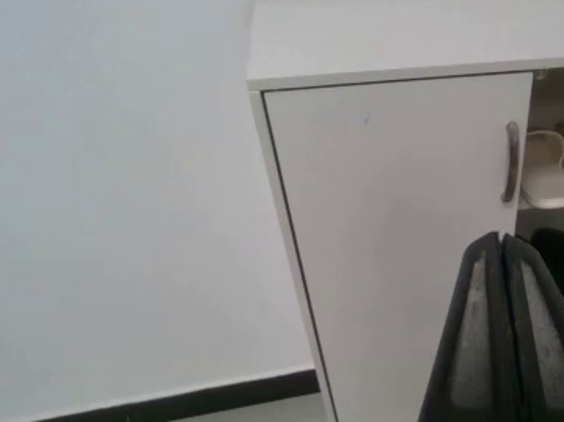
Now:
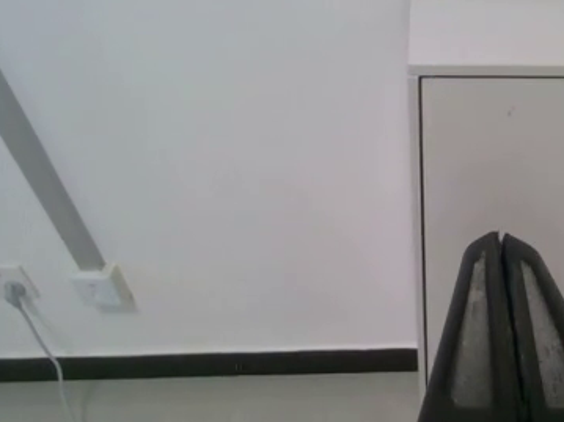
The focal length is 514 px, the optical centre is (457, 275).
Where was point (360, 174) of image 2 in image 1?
[232, 196]
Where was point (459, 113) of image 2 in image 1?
[311, 125]
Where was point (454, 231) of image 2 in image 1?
[332, 244]
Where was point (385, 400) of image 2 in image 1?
out of view
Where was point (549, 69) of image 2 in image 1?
[398, 72]
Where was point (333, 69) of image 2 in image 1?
[182, 87]
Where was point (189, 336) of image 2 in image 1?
[63, 396]
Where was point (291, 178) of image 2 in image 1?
[153, 208]
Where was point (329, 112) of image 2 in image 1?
[184, 133]
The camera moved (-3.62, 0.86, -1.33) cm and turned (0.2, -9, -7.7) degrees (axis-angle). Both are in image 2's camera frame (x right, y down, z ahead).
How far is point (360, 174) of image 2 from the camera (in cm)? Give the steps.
Same point in image 1: (232, 196)
Lens distortion: small
Corrected for the turn = (232, 196) rotated by (-0.2, 9, 7.7) degrees = (334, 179)
Disparity in x = 334 - 360 = -26 px
Pixels from centre = 334 - 457 = -123 px
Depth = (focal length × move right - pixels from centre × move ahead) / disparity = (514 × (-3.62) - (-123) × (-1.33)) / (-26) = (-1860.68 - 163.59) / (-26) = -2024.27 / (-26) = 77.9 cm
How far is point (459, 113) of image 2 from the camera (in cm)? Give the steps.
Same point in image 1: (311, 125)
Lens distortion: small
Corrected for the turn = (311, 125) rotated by (-0.2, 9, 7.7) degrees = (415, 119)
Disparity in x = 415 - 459 = -44 px
Pixels from centre = 415 - 457 = -42 px
Depth = (focal length × move right - pixels from centre × move ahead) / disparity = (514 × (-3.62) - (-42) × (-1.33)) / (-44) = (-1860.68 - 55.86) / (-44) = -1916.54 / (-44) = 43.6 cm
